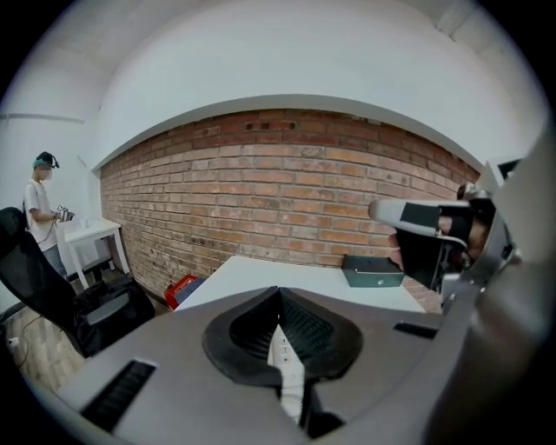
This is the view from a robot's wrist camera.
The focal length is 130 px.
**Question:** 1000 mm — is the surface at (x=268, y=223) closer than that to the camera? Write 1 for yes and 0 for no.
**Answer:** 1

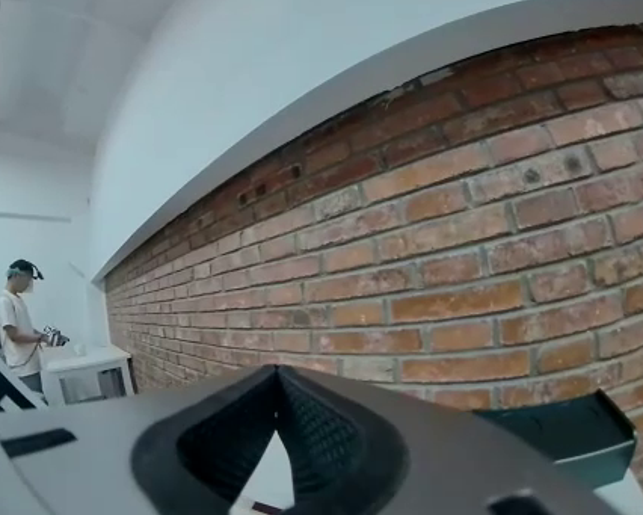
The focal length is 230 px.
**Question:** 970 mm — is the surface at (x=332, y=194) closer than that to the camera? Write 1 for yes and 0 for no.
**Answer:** 1

